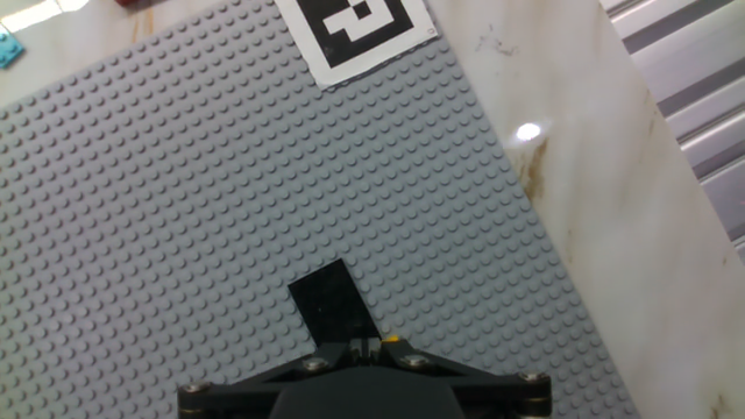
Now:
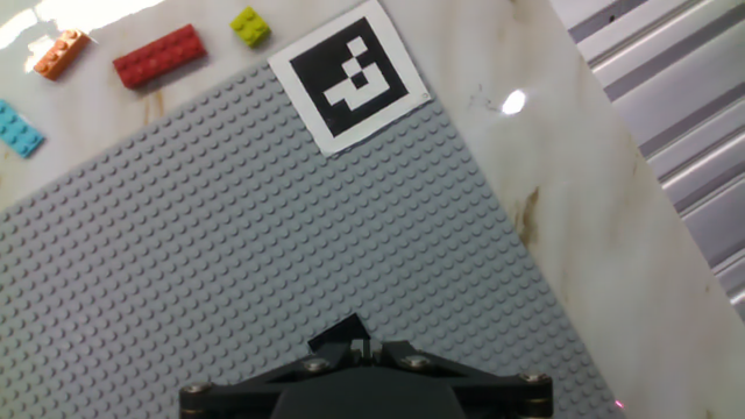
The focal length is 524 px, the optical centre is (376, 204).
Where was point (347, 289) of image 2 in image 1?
[333, 232]
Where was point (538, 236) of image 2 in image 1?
[544, 190]
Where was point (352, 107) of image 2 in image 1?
[352, 38]
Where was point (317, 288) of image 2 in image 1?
[301, 229]
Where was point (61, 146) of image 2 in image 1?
[42, 58]
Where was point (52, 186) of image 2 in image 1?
[28, 100]
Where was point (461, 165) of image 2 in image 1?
[465, 109]
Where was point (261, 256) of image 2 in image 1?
[243, 190]
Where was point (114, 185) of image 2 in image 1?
[95, 103]
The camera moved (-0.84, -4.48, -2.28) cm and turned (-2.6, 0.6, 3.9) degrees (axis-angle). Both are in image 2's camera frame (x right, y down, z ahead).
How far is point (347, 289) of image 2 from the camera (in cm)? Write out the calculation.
Match in image 1: (333, 232)
Lens distortion: small
Without the rotation = (333, 232) rotated by (2.6, -0.6, -3.9) degrees = (329, 211)
Shift in y = 211 - 289 = -78 px
Pixels from centre = 211 - 204 = 7 px
Depth = (focal length × move down - pixels from centre × move ahead) / shift = (524 × (-4.48) - 7 × (-2.28)) / (-78) = (-2347.52 - (-15.96)) / (-78) = -2331.56 / (-78) = 29.9 cm
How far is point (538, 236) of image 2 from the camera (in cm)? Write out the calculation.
Match in image 1: (544, 190)
Lens distortion: small
Without the rotation = (544, 190) rotated by (2.6, -0.6, -3.9) degrees = (536, 155)
Shift in y = 155 - 236 = -81 px
Pixels from centre = 155 - 204 = -49 px
Depth = (focal length × move down - pixels from centre × move ahead) / shift = (524 × (-4.48) - (-49) × (-2.28)) / (-81) = (-2347.52 - 111.72) / (-81) = -2459.24 / (-81) = 30.4 cm
